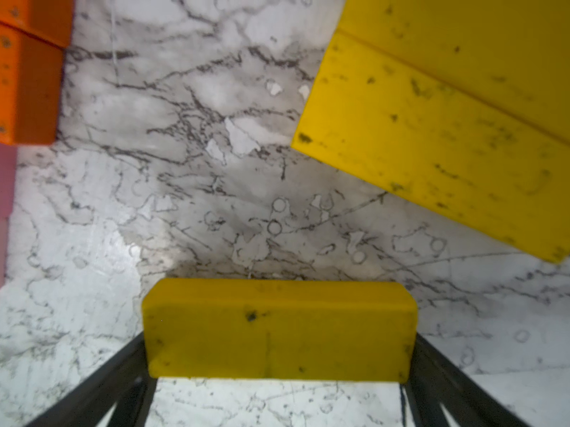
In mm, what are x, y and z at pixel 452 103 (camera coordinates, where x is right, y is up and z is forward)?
(45, 27, 64)

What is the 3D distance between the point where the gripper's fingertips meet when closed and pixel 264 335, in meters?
0.021

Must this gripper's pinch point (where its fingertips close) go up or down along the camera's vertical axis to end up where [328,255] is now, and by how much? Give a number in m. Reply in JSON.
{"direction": "up", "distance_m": 0.034}

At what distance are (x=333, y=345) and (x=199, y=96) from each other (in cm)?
8.8

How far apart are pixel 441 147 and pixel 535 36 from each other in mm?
31

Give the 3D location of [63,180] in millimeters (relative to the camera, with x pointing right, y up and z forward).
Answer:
(-79, 11, 84)

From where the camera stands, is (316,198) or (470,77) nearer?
(470,77)

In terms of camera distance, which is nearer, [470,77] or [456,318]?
[470,77]

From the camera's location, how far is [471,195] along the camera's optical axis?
70 mm

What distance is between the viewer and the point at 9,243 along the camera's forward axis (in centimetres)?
8.9

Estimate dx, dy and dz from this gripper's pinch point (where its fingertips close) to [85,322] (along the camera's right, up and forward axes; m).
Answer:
(-0.081, 0.007, 0.002)

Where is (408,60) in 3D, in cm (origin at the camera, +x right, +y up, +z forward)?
(3.2, 3.7, 6.1)

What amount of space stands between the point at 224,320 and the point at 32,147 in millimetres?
87

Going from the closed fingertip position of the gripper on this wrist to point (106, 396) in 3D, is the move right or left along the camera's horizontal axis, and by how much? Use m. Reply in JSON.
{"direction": "left", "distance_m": 0.049}

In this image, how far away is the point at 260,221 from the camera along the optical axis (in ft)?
0.287

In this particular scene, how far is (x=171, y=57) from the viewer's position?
0.245 feet

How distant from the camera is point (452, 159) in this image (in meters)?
0.068

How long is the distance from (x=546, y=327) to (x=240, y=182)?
131 millimetres

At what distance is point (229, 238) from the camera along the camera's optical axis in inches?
3.51

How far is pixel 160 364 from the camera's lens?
0.272 ft

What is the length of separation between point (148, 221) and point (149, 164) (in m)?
0.020

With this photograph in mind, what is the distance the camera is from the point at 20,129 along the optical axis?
0.068 m

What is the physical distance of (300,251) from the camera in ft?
0.295

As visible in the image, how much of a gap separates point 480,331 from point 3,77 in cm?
17.8

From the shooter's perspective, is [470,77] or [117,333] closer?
[470,77]
